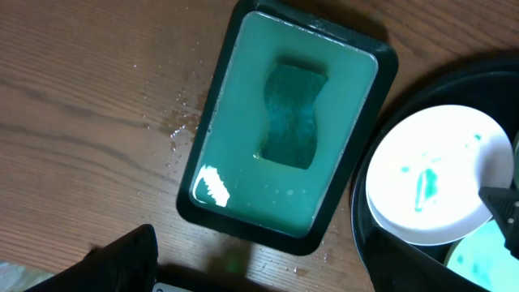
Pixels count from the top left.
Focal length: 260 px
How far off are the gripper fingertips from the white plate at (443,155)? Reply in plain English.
Straight-line range from the fingertips to the white plate at (443,155): 341 mm.
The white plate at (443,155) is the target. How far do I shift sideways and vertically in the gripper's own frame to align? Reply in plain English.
The in-plane displacement from the gripper axis to the white plate at (443,155) amounts to 237 mm right and 87 mm down.
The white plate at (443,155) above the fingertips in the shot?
Yes.
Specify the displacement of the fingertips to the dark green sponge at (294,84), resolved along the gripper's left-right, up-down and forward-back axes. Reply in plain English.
Using the gripper's own axes, the move from the fingertips to the dark green sponge at (294,84) is 38 mm right, 3 mm up and 230 mm forward.
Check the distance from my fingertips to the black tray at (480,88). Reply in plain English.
Measured from the fingertips, the black tray at (480,88) is 367 mm away.
